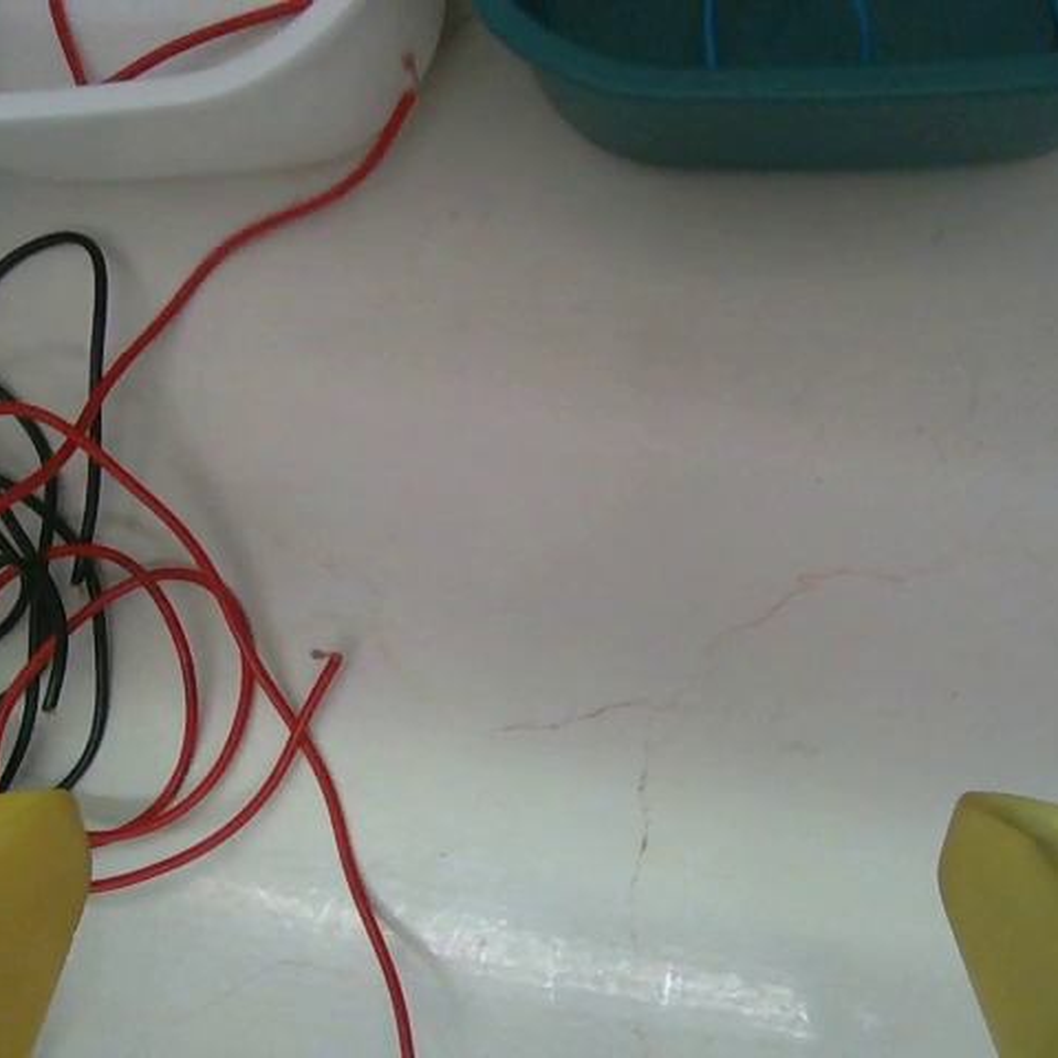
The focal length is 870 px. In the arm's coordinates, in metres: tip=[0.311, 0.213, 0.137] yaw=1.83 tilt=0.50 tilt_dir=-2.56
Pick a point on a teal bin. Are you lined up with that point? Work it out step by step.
Teal bin: at (794, 82)
Spot straight below the gripper: (596, 669)
Offset right in the image ≈ 0.037 m
Offset up in the image ≈ 0.108 m
Image right, in the arm's axes = (cos(yaw), sin(yaw)) = (cos(1.83), sin(1.83)) = (-0.256, 0.967)
Image up, in the arm's axes = (-sin(yaw), cos(yaw)) = (-0.967, -0.256)
Move = offset right × image right + offset up × image up = 0.037 × (-0.256, 0.967) + 0.108 × (-0.967, -0.256) = (-0.114, 0.008) m
New position = tip + move = (0.311, 0.213) + (-0.114, 0.008) = (0.197, 0.221) m
Distance to move = √((-0.114)² + 0.008²) = 0.114 m
Lined up (within 0.02 m)? 0.114 ≥ 0.02, so no
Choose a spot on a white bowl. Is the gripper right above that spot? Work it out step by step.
White bowl: at (298, 98)
Spot straight below the gripper: (596, 669)
Offset right in the image ≈ -0.059 m
Offset up in the image ≈ 0.123 m
Image right, in the arm's axes = (cos(yaw), sin(yaw)) = (cos(1.83), sin(1.83)) = (-0.256, 0.967)
Image up, in the arm's axes = (-sin(yaw), cos(yaw)) = (-0.967, -0.256)
Move = offset right × image right + offset up × image up = -0.059 × (-0.256, 0.967) + 0.123 × (-0.967, -0.256) = (-0.104, -0.089) m
New position = tip + move = (0.311, 0.213) + (-0.104, -0.089) = (0.207, 0.124) m
Distance to move = √((-0.104)² + (-0.089)²) = 0.137 m
Lined up (within 0.02 m)? 0.137 ≥ 0.02, so no
